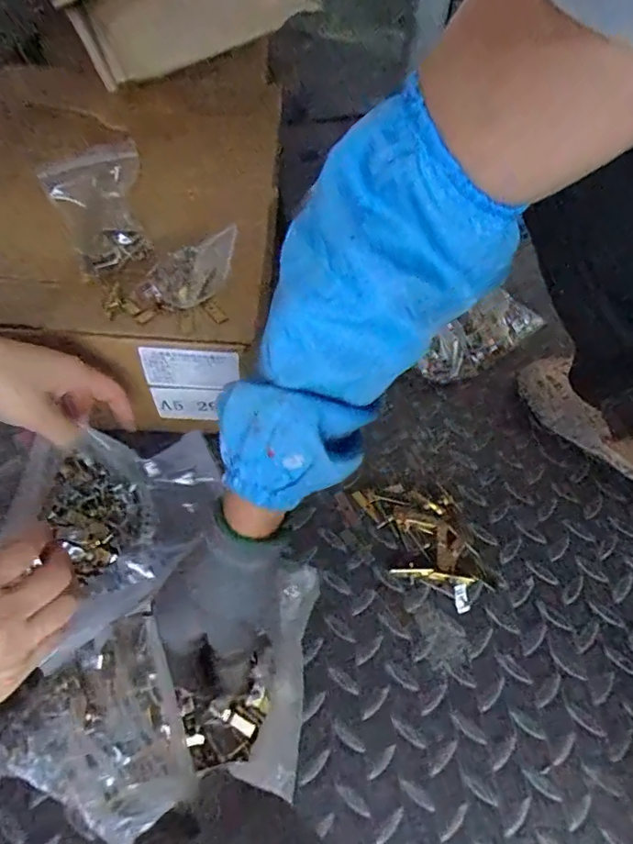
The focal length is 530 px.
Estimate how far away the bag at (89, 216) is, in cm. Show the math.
Edges: (80, 153), (122, 268)
Real size ≈ 10.2 cm
Apparent size = √((122 − 80)² + (268 − 153)²) = 122 px
Distance from the camera = focal length × real size ÷ apparent size = 530 × 10.2 ÷ 122 = 44.3 cm
